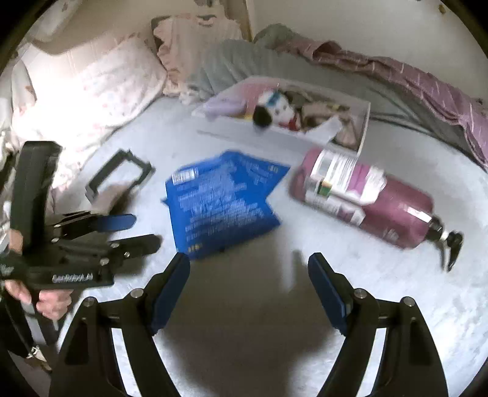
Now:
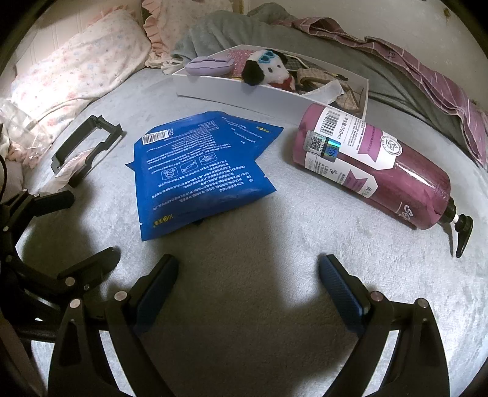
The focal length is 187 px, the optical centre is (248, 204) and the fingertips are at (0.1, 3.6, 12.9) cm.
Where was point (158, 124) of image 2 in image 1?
[184, 163]
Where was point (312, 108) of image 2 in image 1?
[309, 154]
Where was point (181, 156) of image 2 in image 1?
[206, 195]
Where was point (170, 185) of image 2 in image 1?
[199, 220]
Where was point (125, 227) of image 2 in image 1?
[161, 249]
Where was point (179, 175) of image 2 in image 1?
[205, 211]
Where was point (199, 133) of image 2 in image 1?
[220, 174]
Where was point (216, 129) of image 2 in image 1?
[234, 170]
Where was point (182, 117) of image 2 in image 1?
[204, 156]
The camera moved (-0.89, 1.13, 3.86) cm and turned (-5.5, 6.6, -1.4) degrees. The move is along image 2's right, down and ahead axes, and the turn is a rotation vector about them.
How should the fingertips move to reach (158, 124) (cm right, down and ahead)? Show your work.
Match in image 1: (184, 163)
Lens distortion: too large to triangulate
Estimated depth ≈ 19.8 cm
Right of the camera ≈ -11.1 cm
Down from the camera ≈ -9.9 cm
From the fingertips = (right, down, depth) − fingertips = (-11.1, -9.9, 19.8) − (0.1, 3.6, 12.9) = (-11.2, -13.5, 6.9) cm
Between the fingers? no
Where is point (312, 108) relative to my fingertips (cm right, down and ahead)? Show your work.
Match in image 1: (309, 154)
Lens distortion: too large to triangulate
Estimated depth ≈ 11.8 cm
Right of the camera ≈ 4.7 cm
Down from the camera ≈ -7.0 cm
From the fingertips = (right, down, depth) − fingertips = (4.7, -7.0, 11.8) − (0.1, 3.6, 12.9) = (4.6, -10.6, -1.1) cm
Between the fingers? no
